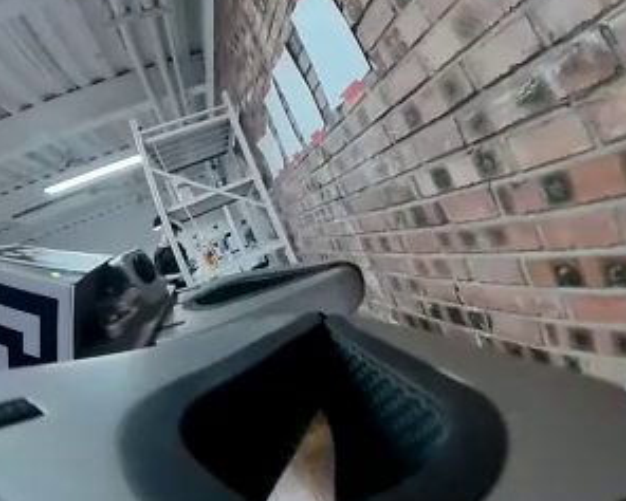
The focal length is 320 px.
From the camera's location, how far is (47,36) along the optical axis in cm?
153.6

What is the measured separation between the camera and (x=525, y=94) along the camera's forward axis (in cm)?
29.7

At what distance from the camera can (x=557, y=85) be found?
257 millimetres

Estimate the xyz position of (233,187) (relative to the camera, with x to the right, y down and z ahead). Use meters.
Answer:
(-0.463, -0.352, 1.797)

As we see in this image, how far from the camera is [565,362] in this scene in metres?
0.447

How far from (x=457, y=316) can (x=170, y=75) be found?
262.3cm

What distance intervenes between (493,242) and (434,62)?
301mm

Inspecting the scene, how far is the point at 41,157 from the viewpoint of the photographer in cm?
295.5

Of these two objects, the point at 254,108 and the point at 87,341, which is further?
the point at 254,108

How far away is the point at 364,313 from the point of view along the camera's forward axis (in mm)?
1261

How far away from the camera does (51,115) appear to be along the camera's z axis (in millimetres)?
2250

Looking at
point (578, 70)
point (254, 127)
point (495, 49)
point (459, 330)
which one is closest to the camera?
point (578, 70)

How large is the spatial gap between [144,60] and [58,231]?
9.271ft

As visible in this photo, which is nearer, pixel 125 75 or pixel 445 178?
pixel 445 178

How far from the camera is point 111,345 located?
12.6 centimetres

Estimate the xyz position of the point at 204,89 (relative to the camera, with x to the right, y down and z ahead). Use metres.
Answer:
(-1.084, -1.488, 2.699)

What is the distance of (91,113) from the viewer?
2.364m

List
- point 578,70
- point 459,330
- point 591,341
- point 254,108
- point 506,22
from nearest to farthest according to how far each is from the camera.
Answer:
point 578,70 → point 506,22 → point 591,341 → point 459,330 → point 254,108

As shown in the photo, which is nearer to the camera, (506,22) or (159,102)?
(506,22)

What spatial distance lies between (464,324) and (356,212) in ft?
1.353

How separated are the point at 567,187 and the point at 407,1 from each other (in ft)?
1.145

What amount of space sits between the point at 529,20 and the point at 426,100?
0.718 ft

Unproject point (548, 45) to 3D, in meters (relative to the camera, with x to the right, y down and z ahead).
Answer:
(0.256, -0.200, 0.238)
